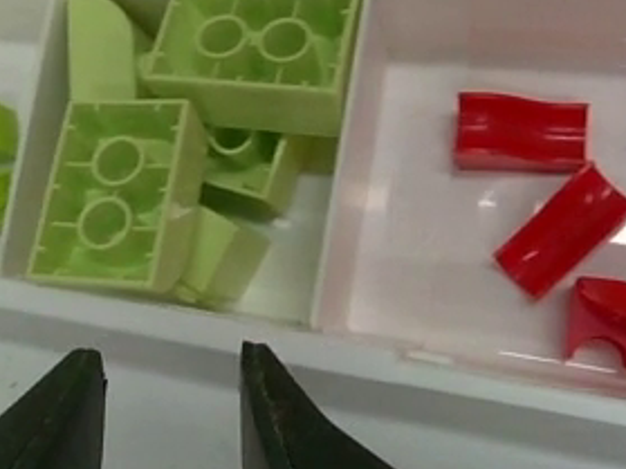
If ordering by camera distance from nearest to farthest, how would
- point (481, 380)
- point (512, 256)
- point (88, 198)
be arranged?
point (481, 380) → point (88, 198) → point (512, 256)

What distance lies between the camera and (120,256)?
0.650 ft

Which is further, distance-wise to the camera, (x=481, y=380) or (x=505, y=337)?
(x=505, y=337)

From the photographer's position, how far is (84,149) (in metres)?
0.21

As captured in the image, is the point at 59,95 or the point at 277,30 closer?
the point at 277,30

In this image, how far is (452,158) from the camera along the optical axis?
245 millimetres

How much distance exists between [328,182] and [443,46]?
4.7 centimetres

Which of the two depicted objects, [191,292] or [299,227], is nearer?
[191,292]

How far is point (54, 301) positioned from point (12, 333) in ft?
0.26

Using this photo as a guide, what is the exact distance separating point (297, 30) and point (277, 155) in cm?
3.2

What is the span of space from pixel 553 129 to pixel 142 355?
0.424 ft

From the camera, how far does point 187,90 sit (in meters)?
0.21

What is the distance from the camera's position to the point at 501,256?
23.3cm

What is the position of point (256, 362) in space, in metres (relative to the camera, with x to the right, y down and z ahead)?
(-0.009, 0.019, 0.133)

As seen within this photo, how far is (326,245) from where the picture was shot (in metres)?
0.21

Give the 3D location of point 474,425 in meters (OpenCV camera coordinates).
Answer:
(0.041, 0.050, 0.236)

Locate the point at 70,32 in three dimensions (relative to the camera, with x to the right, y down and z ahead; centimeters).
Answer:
(-6.6, -5.5, 23.8)

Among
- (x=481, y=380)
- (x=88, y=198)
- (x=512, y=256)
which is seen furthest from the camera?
(x=512, y=256)

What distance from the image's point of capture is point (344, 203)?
0.22 m

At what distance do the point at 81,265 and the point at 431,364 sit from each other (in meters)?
0.08

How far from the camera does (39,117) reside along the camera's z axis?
0.768 feet

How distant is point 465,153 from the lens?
0.23 metres

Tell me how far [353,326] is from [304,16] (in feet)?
0.27
